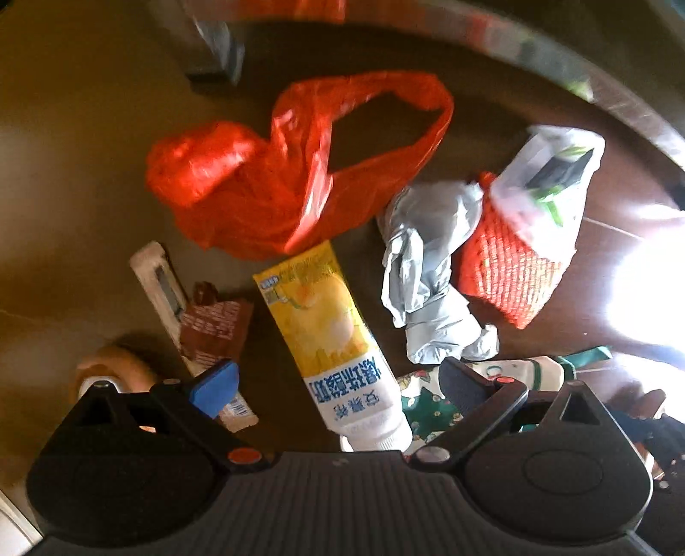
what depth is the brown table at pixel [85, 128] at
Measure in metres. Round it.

0.20 m.

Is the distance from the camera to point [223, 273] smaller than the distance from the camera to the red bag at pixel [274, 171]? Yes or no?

No.

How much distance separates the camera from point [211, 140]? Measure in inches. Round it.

7 in.

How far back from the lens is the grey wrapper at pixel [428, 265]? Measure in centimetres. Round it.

19 cm.

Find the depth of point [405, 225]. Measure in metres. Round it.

0.18 m.

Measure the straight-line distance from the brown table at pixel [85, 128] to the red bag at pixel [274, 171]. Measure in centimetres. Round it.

21 cm.

